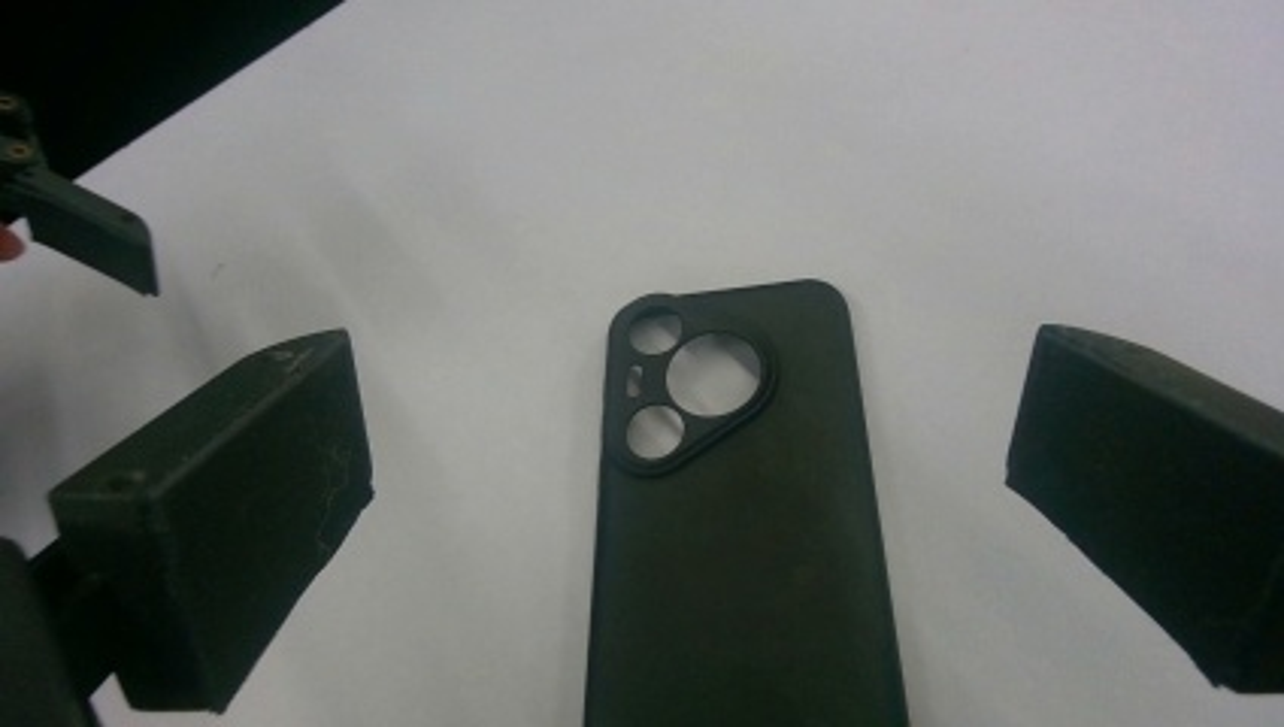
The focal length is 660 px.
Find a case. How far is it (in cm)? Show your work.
Location: (743, 558)
Endpoints: (598, 502), (876, 502)
Size in pixels = 876 − 598 = 278 px
True size ≈ 7.7 cm
Depth = focal length × true size ÷ size in pixels = 660 × 7.7 ÷ 278 = 18.3 cm
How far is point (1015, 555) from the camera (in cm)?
16.5
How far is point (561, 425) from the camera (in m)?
0.218
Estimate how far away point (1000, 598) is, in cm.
16.1
